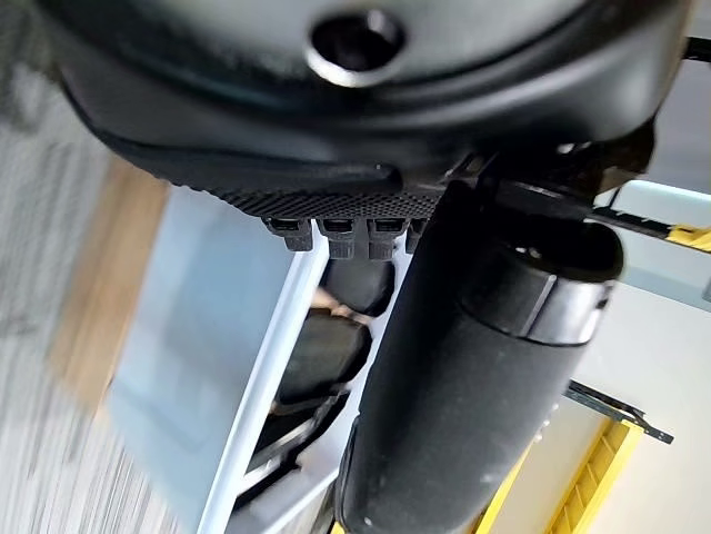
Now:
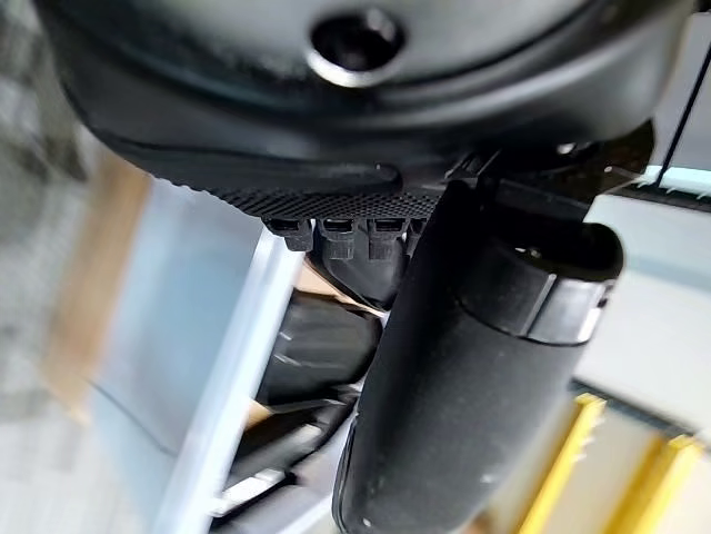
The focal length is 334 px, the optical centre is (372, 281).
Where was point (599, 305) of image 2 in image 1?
on the gripper
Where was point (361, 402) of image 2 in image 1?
on the gripper
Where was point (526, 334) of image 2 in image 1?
on the gripper
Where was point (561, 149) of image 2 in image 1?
on the gripper
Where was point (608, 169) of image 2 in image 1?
on the gripper
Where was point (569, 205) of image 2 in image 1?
on the gripper
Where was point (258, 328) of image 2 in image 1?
[280, 337]
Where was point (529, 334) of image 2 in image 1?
on the gripper
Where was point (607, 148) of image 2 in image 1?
on the gripper
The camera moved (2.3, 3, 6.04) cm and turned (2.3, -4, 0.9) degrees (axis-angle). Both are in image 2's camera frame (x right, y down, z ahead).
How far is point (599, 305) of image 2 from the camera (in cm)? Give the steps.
In image 1: it moves with the camera, so can't triangulate
Depth ≈ 5.2 cm
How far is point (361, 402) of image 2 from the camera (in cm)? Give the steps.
In image 1: it moves with the camera, so can't triangulate
Depth ≈ 7.5 cm
